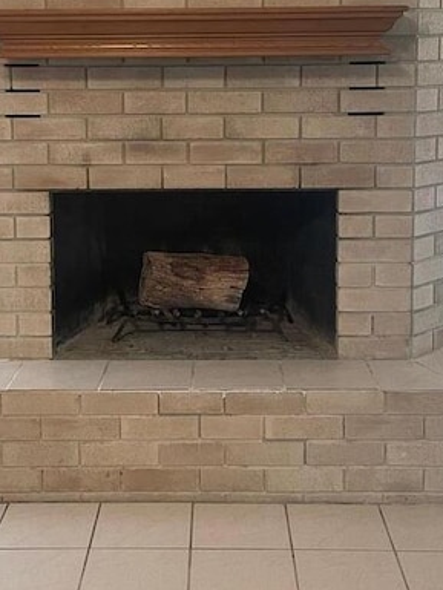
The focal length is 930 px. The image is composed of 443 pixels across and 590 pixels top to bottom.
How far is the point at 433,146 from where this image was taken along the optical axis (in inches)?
128

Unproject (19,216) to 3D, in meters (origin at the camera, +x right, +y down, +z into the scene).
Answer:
(-0.71, -0.28, 3.26)

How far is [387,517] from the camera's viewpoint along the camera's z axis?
10.1 ft

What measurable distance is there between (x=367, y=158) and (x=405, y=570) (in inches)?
51.8

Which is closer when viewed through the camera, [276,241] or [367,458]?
[367,458]

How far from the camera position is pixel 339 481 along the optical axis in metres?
3.14

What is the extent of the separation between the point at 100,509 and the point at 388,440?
3.15ft

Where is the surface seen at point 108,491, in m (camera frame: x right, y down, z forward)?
(-0.37, 0.63, 3.15)

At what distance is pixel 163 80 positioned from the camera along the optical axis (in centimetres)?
313

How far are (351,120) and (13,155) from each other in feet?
3.90

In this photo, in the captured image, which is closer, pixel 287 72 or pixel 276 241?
pixel 287 72

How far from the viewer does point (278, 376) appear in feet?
10.5

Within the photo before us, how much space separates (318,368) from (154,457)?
633 mm

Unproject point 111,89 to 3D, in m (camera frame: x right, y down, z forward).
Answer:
(-0.38, -0.71, 3.14)

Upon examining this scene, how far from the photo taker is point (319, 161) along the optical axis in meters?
3.20

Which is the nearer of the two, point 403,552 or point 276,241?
point 403,552

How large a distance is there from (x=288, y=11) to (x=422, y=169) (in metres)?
0.78

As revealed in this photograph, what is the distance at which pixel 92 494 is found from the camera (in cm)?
315

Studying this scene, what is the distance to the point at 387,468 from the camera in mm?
3131

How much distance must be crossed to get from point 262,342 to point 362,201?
2.18ft

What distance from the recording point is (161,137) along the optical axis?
3177mm
